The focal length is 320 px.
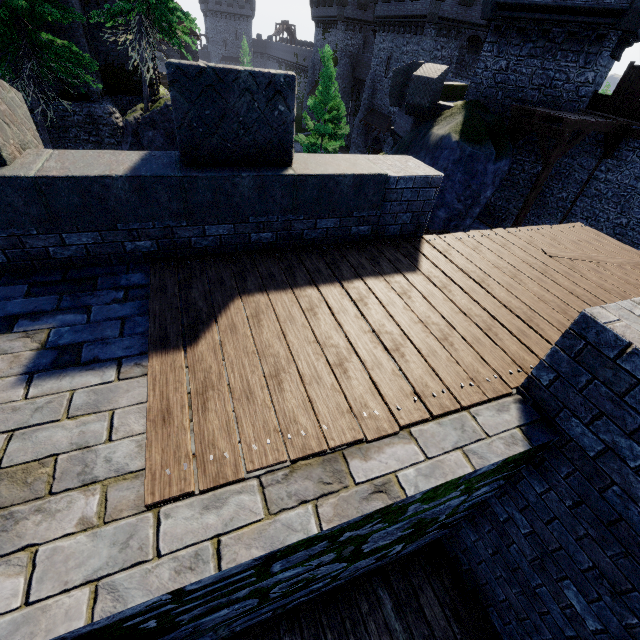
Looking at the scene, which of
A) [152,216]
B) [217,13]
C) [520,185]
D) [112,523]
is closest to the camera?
[112,523]

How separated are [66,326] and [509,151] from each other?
57.3ft

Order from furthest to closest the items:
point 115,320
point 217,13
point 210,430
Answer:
point 217,13 → point 115,320 → point 210,430

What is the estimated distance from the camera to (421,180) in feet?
15.4

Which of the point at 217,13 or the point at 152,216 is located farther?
the point at 217,13

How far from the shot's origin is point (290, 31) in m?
72.6

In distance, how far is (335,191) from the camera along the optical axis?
171 inches

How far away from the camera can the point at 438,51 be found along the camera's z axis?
28984 mm

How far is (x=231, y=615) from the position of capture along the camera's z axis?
9.20ft

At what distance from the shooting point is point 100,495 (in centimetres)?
207

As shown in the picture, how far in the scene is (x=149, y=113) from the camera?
57.9 ft

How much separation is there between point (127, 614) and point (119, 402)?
1368mm

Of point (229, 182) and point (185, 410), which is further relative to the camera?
point (229, 182)

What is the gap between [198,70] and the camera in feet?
10.7

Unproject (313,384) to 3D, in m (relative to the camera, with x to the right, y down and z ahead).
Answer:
(-0.06, 0.57, 2.85)

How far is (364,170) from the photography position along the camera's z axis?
443 cm

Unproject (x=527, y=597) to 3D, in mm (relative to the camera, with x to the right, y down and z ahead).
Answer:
(2163, 2893, 3336)

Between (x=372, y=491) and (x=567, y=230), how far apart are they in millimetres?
6758

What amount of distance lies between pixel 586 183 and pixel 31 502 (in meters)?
20.9

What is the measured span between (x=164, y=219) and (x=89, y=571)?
3.34m

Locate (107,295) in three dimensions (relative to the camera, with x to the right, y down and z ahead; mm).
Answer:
(-2331, -269, 3510)

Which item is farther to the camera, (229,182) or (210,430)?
(229,182)

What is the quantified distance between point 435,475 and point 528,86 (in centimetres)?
1903
